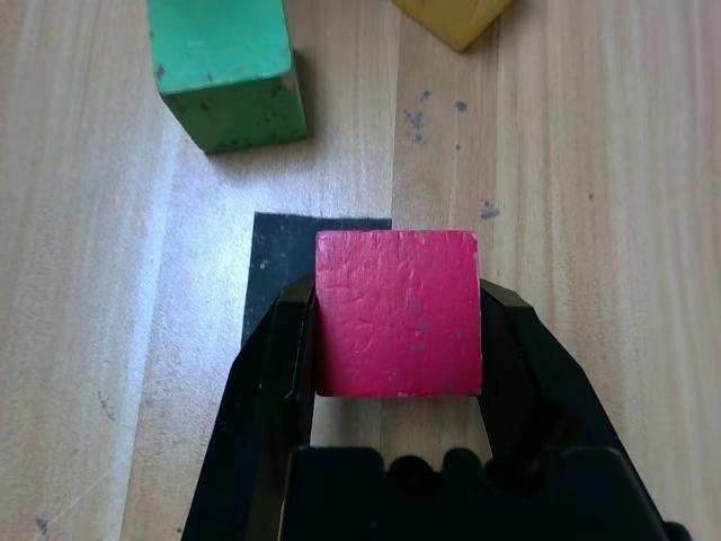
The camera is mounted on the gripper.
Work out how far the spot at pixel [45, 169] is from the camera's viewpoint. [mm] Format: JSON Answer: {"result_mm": 165}
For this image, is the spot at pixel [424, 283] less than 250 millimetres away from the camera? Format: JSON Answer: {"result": true}
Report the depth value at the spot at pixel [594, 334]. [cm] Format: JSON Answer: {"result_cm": 15.3}
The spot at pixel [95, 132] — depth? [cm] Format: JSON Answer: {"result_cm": 16.9}
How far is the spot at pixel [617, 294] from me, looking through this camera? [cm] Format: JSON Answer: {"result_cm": 15.5}
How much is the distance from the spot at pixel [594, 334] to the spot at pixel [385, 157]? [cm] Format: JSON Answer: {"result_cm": 9.7}
